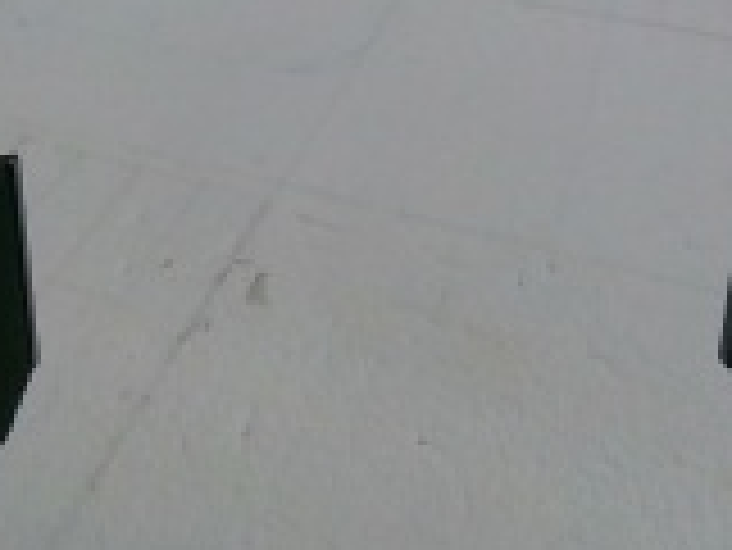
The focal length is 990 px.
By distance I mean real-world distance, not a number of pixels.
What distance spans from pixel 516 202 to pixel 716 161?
0.06 m

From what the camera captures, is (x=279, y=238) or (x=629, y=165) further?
(x=629, y=165)

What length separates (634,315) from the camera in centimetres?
24.8

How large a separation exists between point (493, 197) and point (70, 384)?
0.12 metres

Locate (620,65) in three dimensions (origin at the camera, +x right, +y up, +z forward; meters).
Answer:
(0.082, 0.069, 0.325)

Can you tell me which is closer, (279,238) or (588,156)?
(279,238)

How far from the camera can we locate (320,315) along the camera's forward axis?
24.2 cm

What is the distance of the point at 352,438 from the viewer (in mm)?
218

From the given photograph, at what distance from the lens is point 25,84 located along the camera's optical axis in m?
0.30

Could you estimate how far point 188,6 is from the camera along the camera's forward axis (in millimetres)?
342

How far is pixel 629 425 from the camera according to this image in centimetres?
22.5

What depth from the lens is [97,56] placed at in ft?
1.04

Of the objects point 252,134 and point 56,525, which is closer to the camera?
point 56,525

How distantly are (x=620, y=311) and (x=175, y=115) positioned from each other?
0.14 meters

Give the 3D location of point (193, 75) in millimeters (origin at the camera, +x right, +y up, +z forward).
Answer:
(-56, 65, 311)

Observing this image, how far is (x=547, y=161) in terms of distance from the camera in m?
0.29

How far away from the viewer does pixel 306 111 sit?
30.1cm

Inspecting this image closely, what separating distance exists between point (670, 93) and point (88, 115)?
18.2 centimetres

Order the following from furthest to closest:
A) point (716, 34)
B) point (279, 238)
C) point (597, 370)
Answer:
point (716, 34), point (279, 238), point (597, 370)

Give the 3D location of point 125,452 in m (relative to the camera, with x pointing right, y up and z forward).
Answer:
(-0.052, -0.037, 0.212)

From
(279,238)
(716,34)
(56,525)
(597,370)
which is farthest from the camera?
(716,34)

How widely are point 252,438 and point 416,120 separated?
0.12m

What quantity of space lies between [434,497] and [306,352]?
0.05 m
